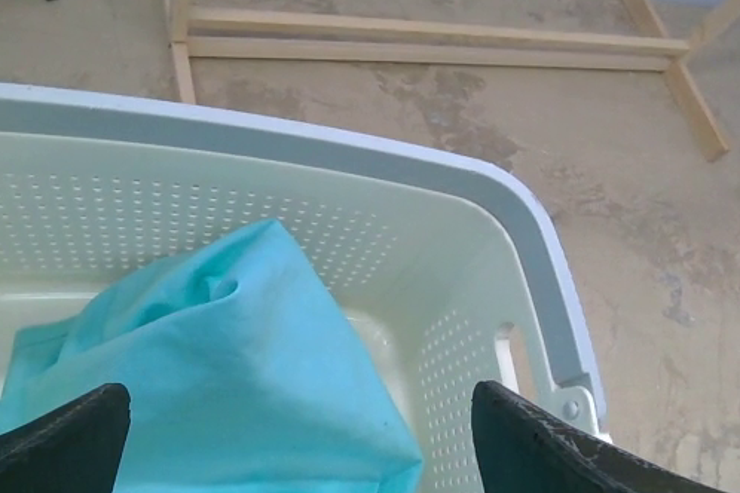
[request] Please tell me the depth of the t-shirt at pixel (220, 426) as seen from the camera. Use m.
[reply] 0.295 metres
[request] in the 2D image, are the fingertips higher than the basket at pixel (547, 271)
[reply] no
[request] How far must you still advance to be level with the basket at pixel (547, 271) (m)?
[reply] 0.126 metres
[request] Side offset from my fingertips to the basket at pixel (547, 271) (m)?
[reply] right: 0.119 metres
